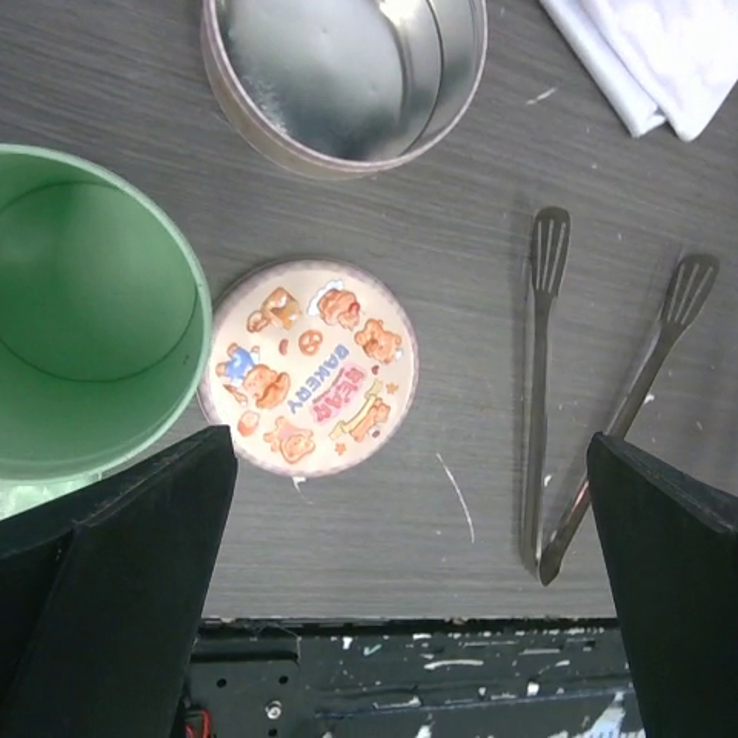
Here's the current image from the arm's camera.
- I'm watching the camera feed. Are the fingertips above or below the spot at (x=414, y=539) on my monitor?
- Above
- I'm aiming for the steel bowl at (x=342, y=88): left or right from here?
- Left
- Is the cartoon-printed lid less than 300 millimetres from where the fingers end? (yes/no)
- Yes
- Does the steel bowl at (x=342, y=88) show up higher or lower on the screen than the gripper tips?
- Higher
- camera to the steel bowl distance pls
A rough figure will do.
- 345 millimetres
